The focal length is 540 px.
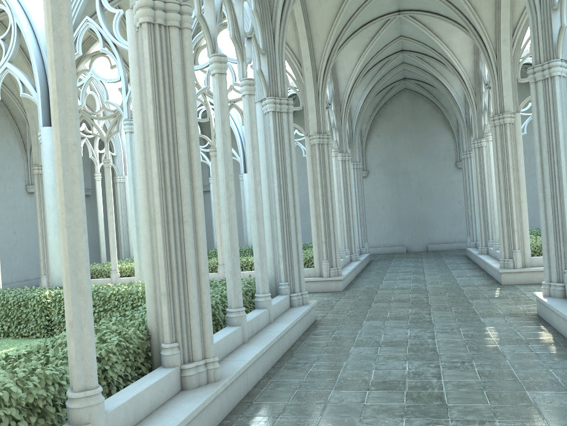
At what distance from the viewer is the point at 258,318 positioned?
7.66 meters

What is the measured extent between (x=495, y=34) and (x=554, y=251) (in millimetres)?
6551

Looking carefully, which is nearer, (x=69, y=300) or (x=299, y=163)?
(x=69, y=300)

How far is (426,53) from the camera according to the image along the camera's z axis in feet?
62.7

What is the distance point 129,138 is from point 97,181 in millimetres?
9364

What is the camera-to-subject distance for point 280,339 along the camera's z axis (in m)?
7.55

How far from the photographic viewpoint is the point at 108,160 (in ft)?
51.9

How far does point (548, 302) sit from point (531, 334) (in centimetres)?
76

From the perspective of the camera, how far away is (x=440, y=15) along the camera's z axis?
14813mm

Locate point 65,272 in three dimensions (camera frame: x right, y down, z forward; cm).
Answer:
(-149, 40, 371)

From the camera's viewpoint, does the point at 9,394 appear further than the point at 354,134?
No

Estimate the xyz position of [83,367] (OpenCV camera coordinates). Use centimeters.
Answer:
(-138, 106, 373)

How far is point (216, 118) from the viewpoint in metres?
7.05

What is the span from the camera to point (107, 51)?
10629 mm

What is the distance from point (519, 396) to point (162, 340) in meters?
3.50

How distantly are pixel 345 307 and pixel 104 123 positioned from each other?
12.8 metres

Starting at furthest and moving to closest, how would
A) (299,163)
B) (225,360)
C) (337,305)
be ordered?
(299,163)
(337,305)
(225,360)

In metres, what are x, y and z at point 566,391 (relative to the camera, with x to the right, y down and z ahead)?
(2.77, 1.75, 5.35)

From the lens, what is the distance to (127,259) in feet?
62.8

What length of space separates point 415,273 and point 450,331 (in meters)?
8.59

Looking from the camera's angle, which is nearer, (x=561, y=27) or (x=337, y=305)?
(x=561, y=27)

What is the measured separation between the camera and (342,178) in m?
18.6

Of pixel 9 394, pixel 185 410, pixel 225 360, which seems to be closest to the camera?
pixel 9 394
